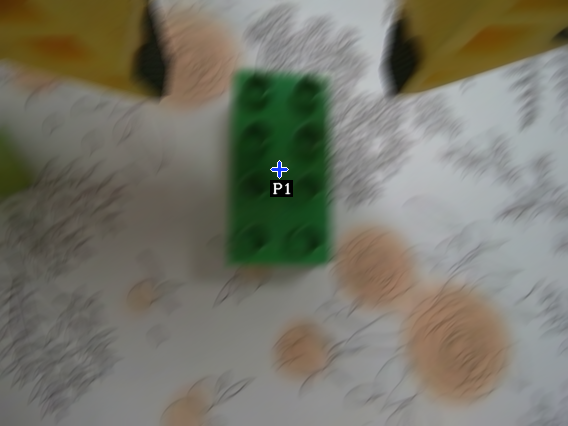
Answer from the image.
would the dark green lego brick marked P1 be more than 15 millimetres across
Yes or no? yes
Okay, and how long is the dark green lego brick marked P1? 62 millimetres
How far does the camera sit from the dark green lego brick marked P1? 107 millimetres
